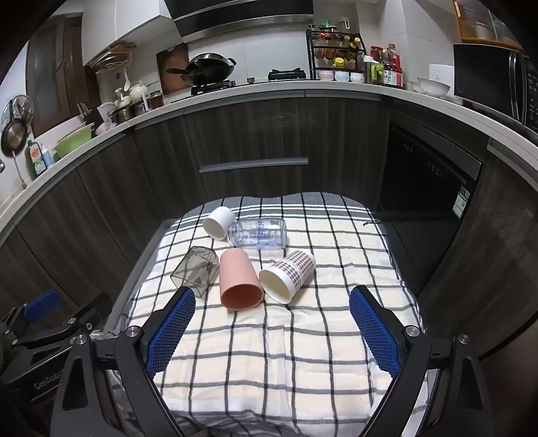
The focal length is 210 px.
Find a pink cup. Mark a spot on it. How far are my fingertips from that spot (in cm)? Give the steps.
Where the fingertips would meet: at (273, 288), depth: about 12.9 cm
Pink cup: at (241, 291), depth: about 37.0 cm
Forward = object depth - fingertip depth = 37.0 - 12.9 = 24.1 cm
Right of the fingertips: about -5.7 cm
Down from the fingertips: about 7.5 cm
Straight-line distance = sqrt(forward^2 + right^2 + down^2) = sqrt(24.1^2 + (-5.7)^2 + 7.5^2) = 25.9 cm
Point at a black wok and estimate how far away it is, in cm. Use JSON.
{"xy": [206, 69], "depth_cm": 83.6}
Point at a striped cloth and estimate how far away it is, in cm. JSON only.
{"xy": [271, 369], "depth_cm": 27.0}
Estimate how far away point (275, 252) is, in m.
0.467
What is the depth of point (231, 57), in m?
1.052
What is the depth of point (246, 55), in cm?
104.6
